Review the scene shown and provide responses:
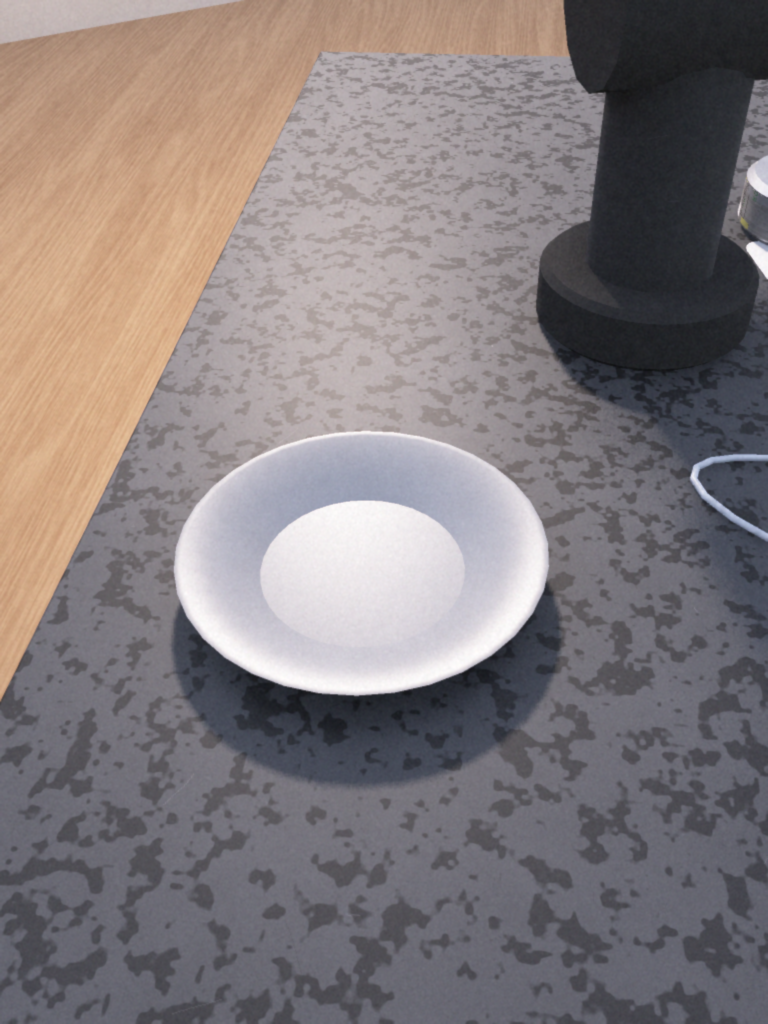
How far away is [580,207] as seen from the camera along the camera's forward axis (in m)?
0.682

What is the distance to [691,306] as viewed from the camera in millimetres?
520

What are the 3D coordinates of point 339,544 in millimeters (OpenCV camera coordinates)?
(-19, 14, 440)

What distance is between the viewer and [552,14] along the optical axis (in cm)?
317.7

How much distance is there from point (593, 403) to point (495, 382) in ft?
0.171

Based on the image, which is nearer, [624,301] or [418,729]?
[418,729]

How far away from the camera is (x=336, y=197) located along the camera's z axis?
0.700 metres

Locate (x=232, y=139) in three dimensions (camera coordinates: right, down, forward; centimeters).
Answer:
(-37.2, -91.5, 250.2)

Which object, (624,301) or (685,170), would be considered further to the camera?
(624,301)

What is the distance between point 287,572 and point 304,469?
5.8cm

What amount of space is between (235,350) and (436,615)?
22.6cm

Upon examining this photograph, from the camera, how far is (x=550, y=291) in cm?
54.6

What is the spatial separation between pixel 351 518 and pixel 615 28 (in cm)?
23.9

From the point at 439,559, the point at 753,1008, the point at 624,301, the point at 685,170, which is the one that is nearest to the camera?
the point at 753,1008

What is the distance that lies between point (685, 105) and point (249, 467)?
259 mm

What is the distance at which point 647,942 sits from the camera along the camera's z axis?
313 mm

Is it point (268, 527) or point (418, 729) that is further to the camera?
point (268, 527)

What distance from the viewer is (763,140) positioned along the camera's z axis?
757mm

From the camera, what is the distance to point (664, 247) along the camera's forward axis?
0.514 m

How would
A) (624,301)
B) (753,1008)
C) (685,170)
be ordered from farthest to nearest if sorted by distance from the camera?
(624,301) → (685,170) → (753,1008)

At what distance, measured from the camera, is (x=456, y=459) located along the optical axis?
462 mm

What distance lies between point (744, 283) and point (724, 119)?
93 mm

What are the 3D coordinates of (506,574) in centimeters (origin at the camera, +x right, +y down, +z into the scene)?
(5.0, 2.5, 41.3)
